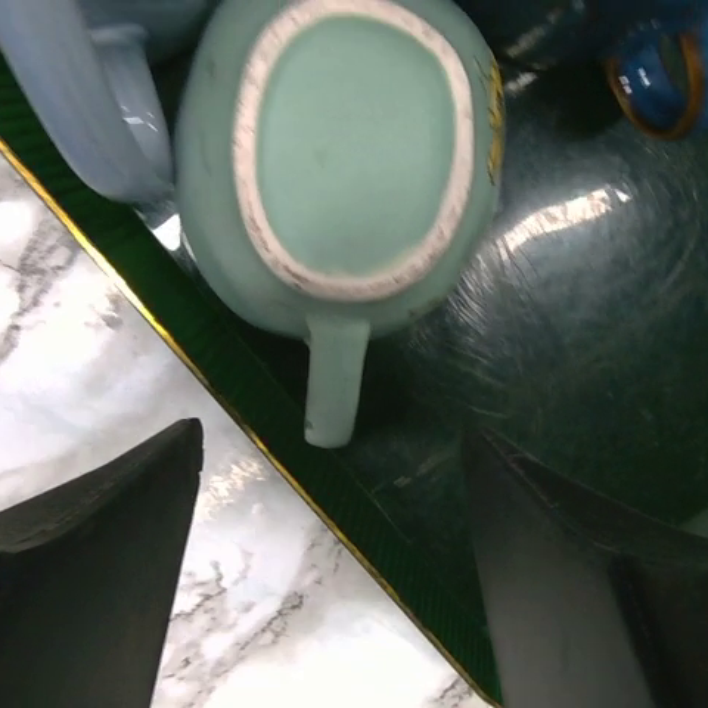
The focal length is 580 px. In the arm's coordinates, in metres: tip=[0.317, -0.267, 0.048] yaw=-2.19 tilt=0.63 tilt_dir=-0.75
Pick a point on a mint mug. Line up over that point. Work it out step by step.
Mint mug: pixel (339, 139)
Spot straight below the gripper: (330, 433)
Gap right in the image ~ 0.000 m
Gap up in the image ~ 0.067 m
Image right, in the arm's axes = (cos(yaw), sin(yaw)) = (cos(-2.19), sin(-2.19)) = (-0.580, -0.814)
Image up, in the arm's axes = (-sin(yaw), cos(yaw)) = (0.814, -0.580)
Move = gap right * image right + gap up * image up = 0.000 * (-0.580, -0.814) + 0.067 * (0.814, -0.580) = (0.055, -0.039) m
Target = tip + move = (0.317, -0.267) + (0.055, -0.039) = (0.372, -0.306) m
Distance to move = sqrt(0.055**2 + (-0.039)**2) = 0.067 m
Already lined up (within 0.02 m)? 0.067 >= 0.02, so no
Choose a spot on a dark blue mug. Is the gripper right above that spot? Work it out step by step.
Dark blue mug: pixel (677, 58)
Spot straight below the gripper: (330, 433)
Gap right in the image ~ 0.073 m
Gap up in the image ~ 0.086 m
Image right, in the arm's axes = (cos(yaw), sin(yaw)) = (cos(-2.19), sin(-2.19)) = (-0.580, -0.814)
Image up, in the arm's axes = (-sin(yaw), cos(yaw)) = (0.814, -0.580)
Move = gap right * image right + gap up * image up = 0.073 * (-0.580, -0.814) + 0.086 * (0.814, -0.580) = (0.028, -0.109) m
Target = tip + move = (0.317, -0.267) + (0.028, -0.109) = (0.345, -0.376) m
Distance to move = sqrt(0.028**2 + (-0.109)**2) = 0.113 m
Lined up (within 0.02 m)? 0.113 >= 0.02, so no
